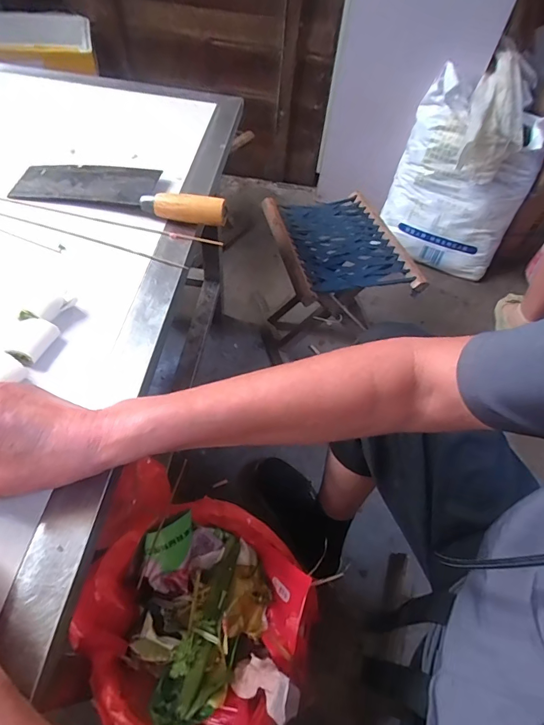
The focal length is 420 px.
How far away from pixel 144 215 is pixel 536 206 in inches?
45.66

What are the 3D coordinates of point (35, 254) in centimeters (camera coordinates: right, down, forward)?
(-25.3, -11.5, 44.5)

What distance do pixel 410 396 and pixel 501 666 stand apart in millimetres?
188

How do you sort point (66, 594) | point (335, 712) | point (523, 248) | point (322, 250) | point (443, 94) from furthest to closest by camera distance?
1. point (523, 248)
2. point (443, 94)
3. point (322, 250)
4. point (335, 712)
5. point (66, 594)

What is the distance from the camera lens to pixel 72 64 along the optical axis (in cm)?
96.6

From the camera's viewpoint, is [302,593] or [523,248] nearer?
[302,593]

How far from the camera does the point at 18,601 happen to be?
0.269 meters

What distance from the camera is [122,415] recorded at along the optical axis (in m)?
0.295

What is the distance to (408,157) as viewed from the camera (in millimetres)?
1180

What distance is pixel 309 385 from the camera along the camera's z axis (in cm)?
30.6

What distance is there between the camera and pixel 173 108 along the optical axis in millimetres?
693

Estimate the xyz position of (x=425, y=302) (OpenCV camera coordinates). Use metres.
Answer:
(0.442, -0.172, 1.194)

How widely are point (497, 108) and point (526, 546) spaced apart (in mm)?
1078

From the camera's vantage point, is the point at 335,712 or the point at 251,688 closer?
the point at 251,688

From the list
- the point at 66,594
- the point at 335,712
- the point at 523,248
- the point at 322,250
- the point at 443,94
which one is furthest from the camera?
the point at 523,248

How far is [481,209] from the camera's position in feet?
3.781

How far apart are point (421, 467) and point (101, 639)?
0.405m

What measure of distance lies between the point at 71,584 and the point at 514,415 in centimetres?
31.0

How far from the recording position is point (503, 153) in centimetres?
104.4

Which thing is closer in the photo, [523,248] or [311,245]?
[311,245]

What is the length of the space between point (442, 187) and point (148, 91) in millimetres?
830

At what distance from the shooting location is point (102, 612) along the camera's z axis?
0.471m

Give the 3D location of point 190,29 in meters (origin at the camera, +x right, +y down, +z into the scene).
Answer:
(-0.212, -0.868, 1.083)
